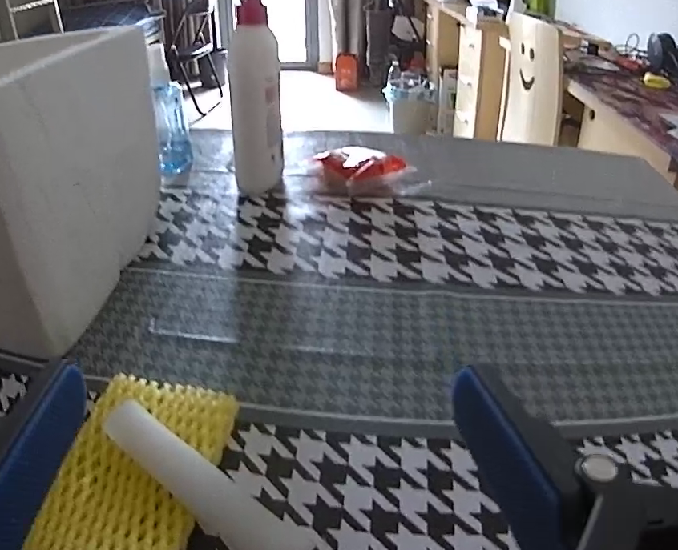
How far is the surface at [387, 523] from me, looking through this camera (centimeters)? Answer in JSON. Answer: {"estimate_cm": 19.2}
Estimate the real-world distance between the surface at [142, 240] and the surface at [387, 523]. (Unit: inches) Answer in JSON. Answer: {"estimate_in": 10.4}
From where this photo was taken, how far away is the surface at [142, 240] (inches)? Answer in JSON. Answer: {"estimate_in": 13.6}
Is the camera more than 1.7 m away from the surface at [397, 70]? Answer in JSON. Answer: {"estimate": true}
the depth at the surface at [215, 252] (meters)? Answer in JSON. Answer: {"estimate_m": 0.352}
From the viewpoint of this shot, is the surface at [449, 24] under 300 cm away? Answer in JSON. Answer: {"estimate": true}
